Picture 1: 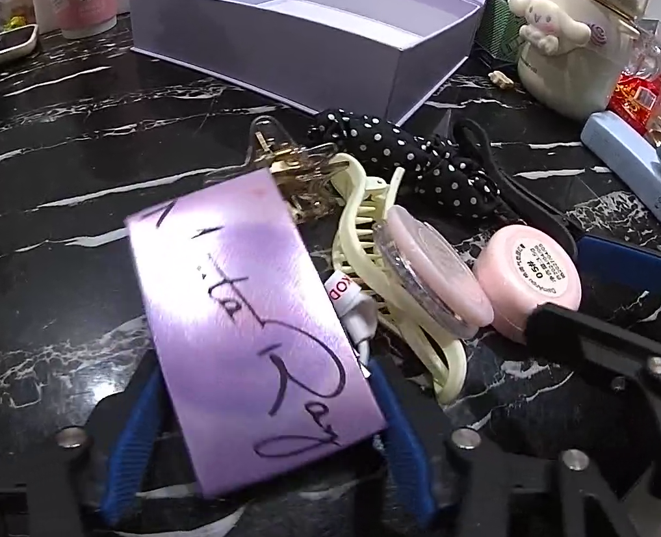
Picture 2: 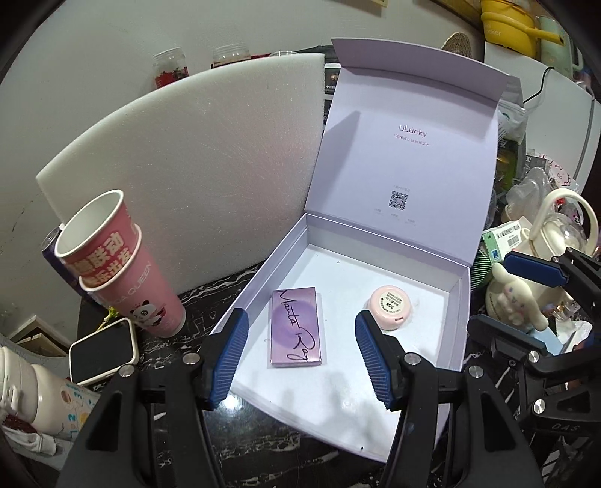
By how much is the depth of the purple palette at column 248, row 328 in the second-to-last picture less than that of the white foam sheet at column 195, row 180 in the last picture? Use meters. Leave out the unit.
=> 0.107
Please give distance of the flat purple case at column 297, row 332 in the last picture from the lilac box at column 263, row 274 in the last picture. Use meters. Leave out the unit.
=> 0.073
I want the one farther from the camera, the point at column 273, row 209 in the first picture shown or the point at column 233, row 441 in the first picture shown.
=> point at column 273, row 209 in the first picture shown
